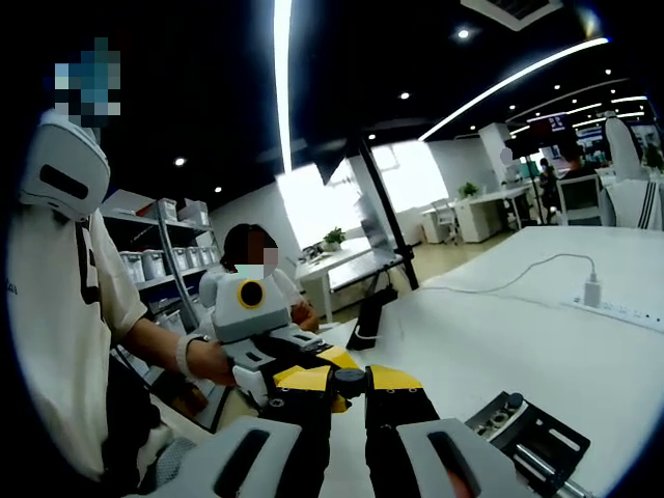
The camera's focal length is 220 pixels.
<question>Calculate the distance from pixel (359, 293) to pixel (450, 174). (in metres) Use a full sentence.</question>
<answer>The distance from pixel (359, 293) to pixel (450, 174) is 3.97 meters.</answer>
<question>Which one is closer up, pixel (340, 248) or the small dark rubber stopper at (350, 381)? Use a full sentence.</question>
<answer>Of pixel (340, 248) and the small dark rubber stopper at (350, 381), the camera is closer to the small dark rubber stopper at (350, 381).</answer>
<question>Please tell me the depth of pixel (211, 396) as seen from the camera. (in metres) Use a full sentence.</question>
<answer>The estimated depth of pixel (211, 396) from the camera is 1.36 meters.</answer>
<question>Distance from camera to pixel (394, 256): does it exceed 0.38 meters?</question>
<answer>Yes.</answer>
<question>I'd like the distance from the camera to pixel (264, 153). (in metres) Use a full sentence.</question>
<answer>The distance between the camera and pixel (264, 153) comes out to 3.44 meters.</answer>
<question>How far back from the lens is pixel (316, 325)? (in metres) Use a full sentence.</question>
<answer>In camera coordinates, pixel (316, 325) has a depth of 0.98 meters.</answer>
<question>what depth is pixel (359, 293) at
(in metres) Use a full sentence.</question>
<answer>The distance between the lens and pixel (359, 293) is 3.43 meters.</answer>
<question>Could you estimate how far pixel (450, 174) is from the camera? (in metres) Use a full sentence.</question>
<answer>In this image, the depth of pixel (450, 174) is roughly 4.84 meters.</answer>
